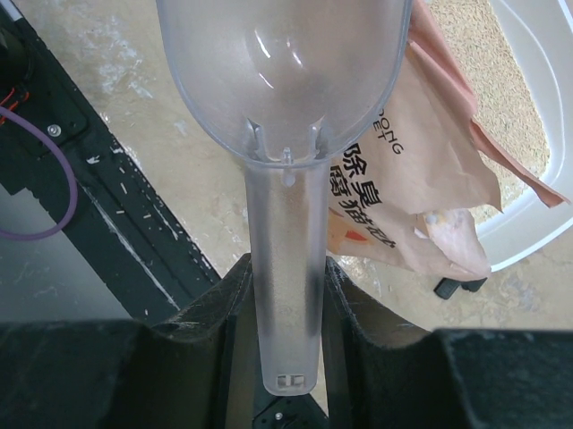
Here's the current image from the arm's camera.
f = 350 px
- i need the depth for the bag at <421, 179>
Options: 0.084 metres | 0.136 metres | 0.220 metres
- 0.220 metres
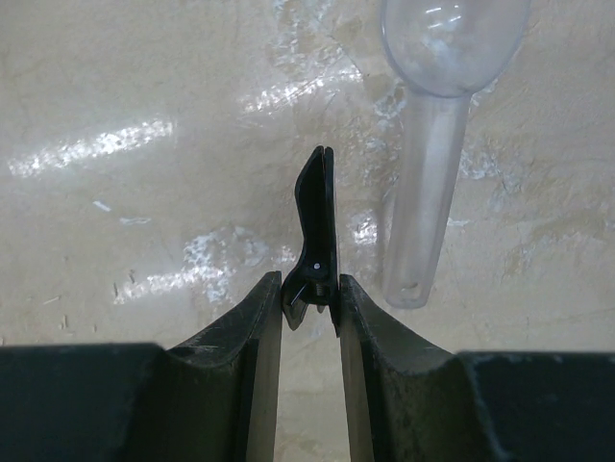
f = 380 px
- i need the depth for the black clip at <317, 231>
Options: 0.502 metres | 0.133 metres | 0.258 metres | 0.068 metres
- 0.133 metres
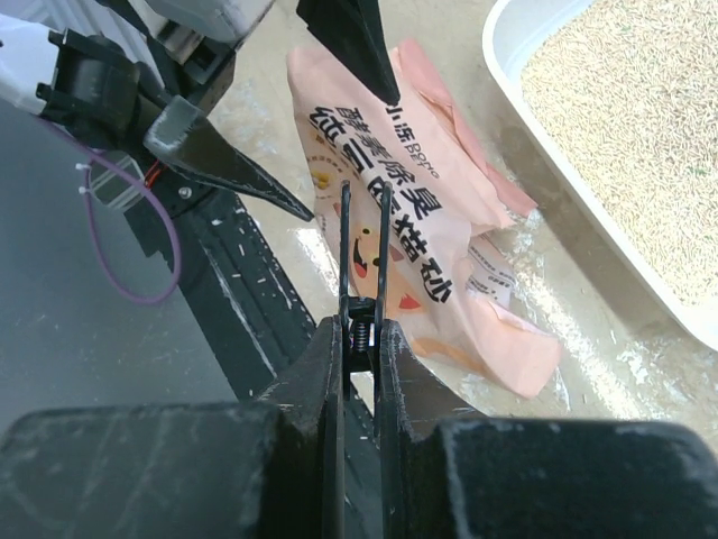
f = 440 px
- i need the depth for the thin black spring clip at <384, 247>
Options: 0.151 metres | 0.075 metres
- 0.151 metres
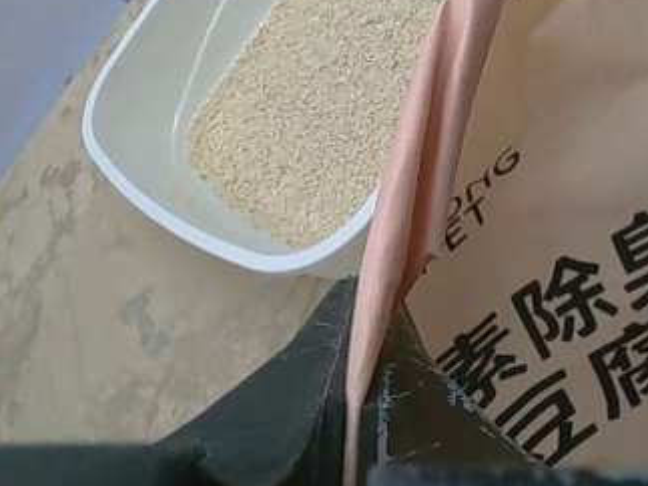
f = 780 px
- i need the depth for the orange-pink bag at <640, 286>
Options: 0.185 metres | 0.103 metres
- 0.185 metres
